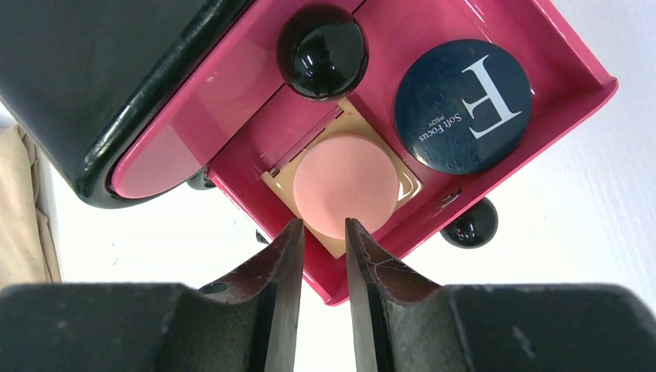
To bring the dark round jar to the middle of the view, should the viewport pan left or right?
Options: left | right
right
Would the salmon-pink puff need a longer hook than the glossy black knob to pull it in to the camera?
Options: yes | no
yes
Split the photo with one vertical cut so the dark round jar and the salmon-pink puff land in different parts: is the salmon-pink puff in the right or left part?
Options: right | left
left
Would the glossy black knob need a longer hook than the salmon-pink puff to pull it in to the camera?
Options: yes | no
no
